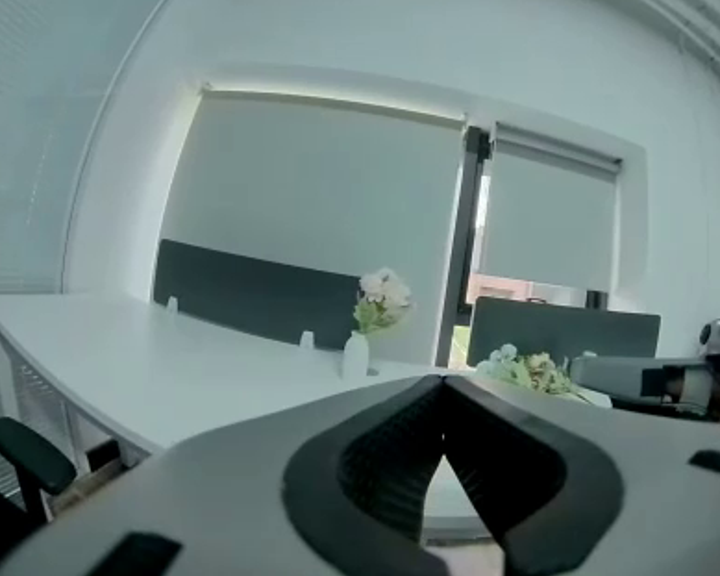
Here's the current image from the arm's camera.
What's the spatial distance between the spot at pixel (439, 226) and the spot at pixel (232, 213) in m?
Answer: 0.832 m
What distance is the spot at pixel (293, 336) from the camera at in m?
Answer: 0.923 m
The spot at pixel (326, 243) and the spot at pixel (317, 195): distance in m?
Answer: 0.193 m
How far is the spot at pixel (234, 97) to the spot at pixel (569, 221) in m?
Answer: 1.634 m
